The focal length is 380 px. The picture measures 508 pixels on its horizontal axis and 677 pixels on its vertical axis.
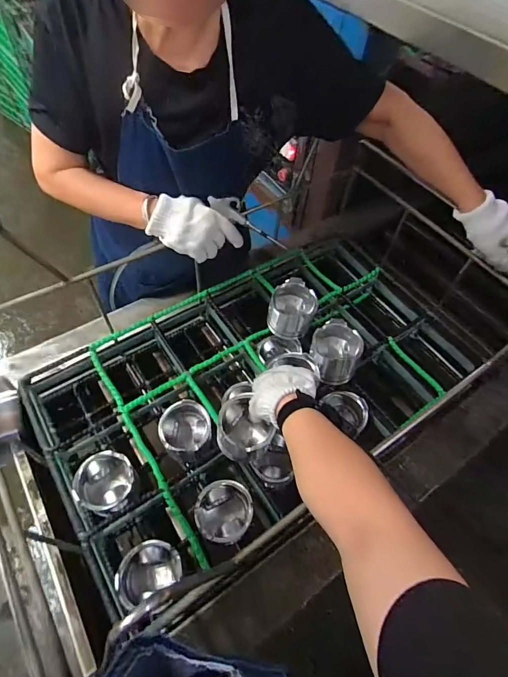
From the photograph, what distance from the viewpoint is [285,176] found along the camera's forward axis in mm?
1177

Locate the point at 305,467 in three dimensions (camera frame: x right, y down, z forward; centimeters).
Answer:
(6.1, 15.2, 44.6)

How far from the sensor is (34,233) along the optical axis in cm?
205.7

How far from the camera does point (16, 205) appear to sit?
210.6 centimetres

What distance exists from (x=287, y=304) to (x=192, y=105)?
40.4cm

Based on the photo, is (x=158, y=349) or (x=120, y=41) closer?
(x=120, y=41)

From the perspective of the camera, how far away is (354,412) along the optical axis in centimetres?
76.4

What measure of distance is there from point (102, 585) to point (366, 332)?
26.92 inches

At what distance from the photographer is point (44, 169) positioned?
63.6cm

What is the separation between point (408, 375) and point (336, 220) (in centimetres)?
45.5

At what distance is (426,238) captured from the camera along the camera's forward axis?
0.828 meters

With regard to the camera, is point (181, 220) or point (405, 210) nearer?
point (181, 220)

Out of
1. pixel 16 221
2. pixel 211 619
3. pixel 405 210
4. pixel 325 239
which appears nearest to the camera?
pixel 211 619

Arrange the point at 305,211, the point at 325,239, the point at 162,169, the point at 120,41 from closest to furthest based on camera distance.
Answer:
the point at 120,41
the point at 162,169
the point at 325,239
the point at 305,211

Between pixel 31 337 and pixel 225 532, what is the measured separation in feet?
5.054

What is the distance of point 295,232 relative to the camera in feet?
3.996

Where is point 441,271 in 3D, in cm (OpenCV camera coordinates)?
(41.2, -14.7, 83.4)

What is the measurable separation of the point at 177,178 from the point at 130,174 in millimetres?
79

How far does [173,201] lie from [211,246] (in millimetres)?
102

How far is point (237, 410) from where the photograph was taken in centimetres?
62.5

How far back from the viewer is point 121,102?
555 millimetres

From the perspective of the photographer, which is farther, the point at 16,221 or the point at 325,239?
the point at 16,221

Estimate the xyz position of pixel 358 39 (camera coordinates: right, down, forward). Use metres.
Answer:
(0.217, -0.622, 0.788)
